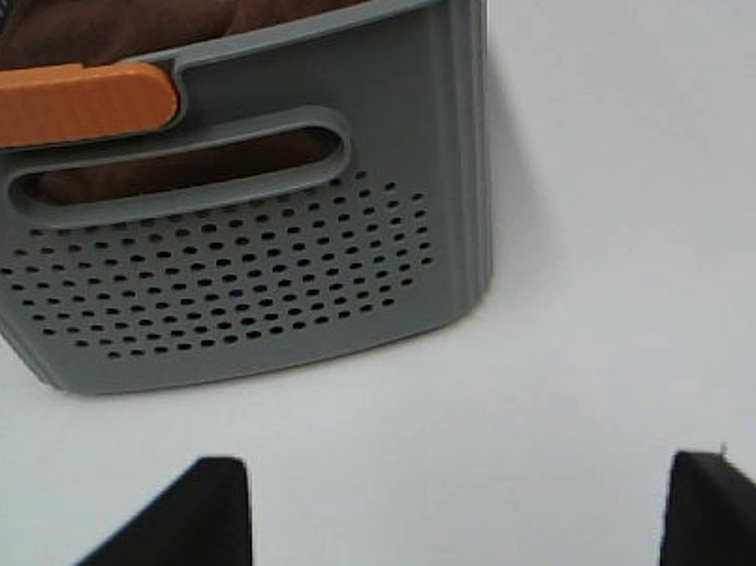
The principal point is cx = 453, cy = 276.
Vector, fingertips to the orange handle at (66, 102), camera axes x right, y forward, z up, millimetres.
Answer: (-122, 174, 87)
